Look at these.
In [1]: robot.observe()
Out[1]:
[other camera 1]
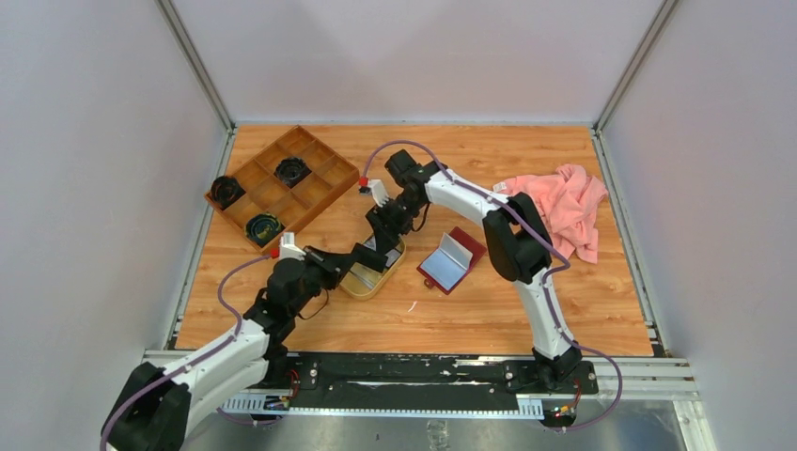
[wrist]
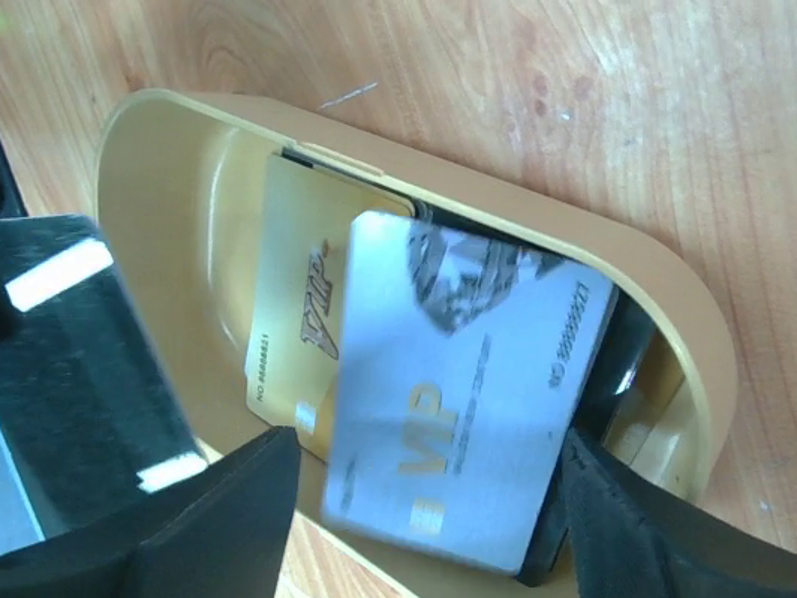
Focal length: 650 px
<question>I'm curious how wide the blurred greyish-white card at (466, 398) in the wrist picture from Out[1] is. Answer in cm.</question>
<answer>That'd be about 6 centimeters.</answer>
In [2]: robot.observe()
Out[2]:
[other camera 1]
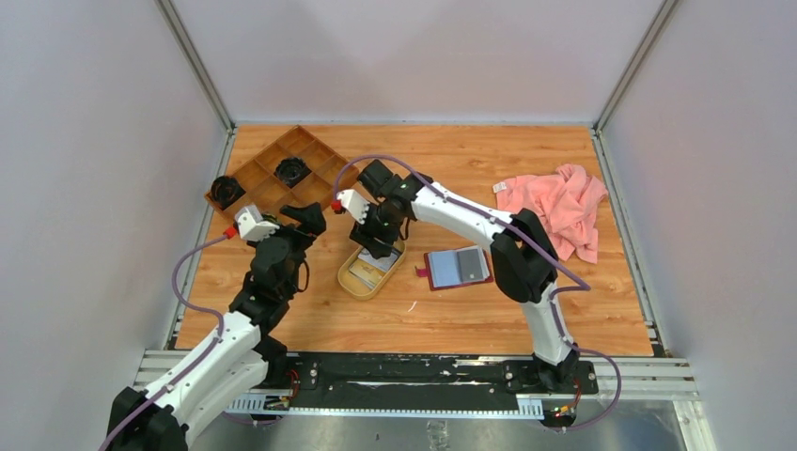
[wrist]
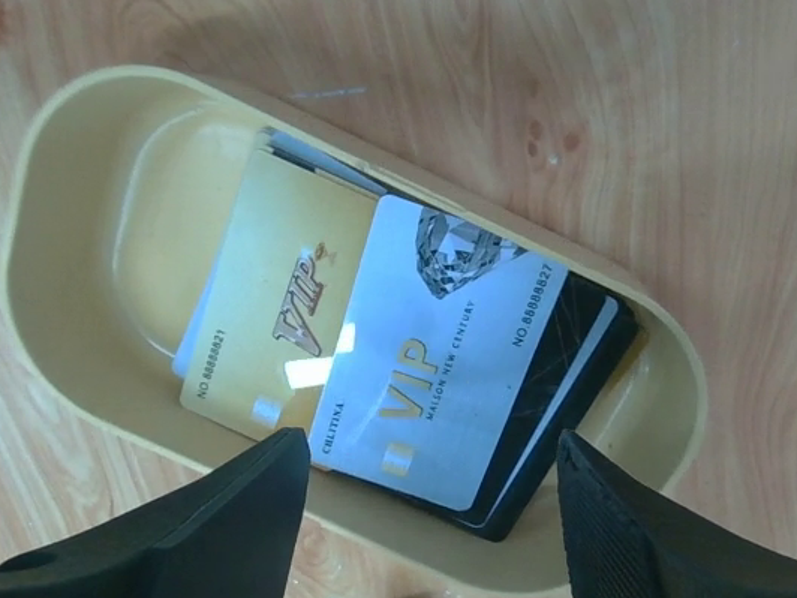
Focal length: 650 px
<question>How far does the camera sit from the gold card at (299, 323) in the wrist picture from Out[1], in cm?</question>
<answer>19 centimeters or so.</answer>
